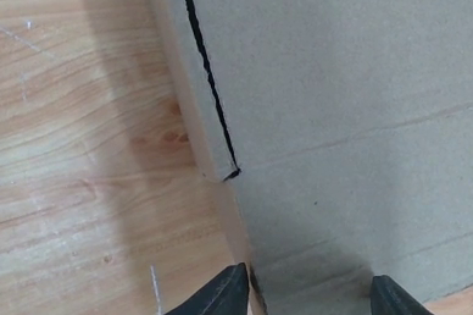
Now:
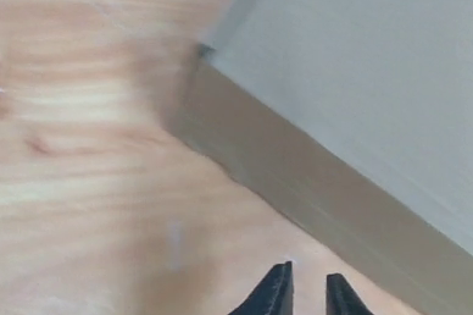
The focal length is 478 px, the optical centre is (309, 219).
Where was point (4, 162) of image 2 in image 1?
out of view
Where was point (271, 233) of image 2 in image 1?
hidden
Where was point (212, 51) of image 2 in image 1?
moved
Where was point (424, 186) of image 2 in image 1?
moved
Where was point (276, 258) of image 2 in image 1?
hidden
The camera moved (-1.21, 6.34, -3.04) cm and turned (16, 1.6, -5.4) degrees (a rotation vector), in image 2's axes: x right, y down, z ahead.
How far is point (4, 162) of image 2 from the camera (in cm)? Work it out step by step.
In image 1: out of view, so can't triangulate
Depth ≈ 18.4 cm
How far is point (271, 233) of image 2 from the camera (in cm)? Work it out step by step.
In image 1: hidden, so can't triangulate
Depth ≈ 22.1 cm
